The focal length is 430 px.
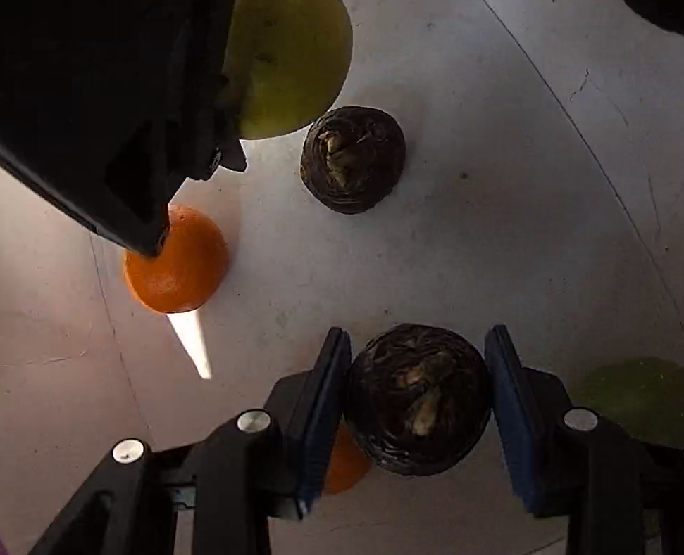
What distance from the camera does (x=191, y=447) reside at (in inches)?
3.30

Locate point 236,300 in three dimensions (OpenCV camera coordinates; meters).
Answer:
(-0.046, 0.010, 0.185)

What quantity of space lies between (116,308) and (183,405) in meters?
0.06

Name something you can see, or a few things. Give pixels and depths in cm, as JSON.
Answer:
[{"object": "green fruit", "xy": [647, 401], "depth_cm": 9.5}, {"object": "dark brown fruit", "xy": [418, 408], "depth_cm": 9.6}]

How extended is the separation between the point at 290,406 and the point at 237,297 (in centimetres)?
10.2

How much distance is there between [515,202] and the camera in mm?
156

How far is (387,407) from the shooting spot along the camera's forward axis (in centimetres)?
9.8

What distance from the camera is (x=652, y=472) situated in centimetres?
5.9

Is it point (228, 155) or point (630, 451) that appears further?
point (228, 155)

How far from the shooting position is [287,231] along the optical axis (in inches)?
7.16

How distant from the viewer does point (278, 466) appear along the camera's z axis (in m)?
0.07

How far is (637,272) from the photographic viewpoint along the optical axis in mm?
140

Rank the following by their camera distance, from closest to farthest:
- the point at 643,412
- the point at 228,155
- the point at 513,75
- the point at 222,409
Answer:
1. the point at 643,412
2. the point at 228,155
3. the point at 513,75
4. the point at 222,409

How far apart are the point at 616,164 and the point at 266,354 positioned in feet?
0.52

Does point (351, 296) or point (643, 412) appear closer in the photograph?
point (643, 412)

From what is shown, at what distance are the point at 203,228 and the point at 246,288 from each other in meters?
0.03

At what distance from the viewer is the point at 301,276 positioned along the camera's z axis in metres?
0.18

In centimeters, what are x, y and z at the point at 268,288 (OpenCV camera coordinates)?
(-3.1, 0.5, 18.2)
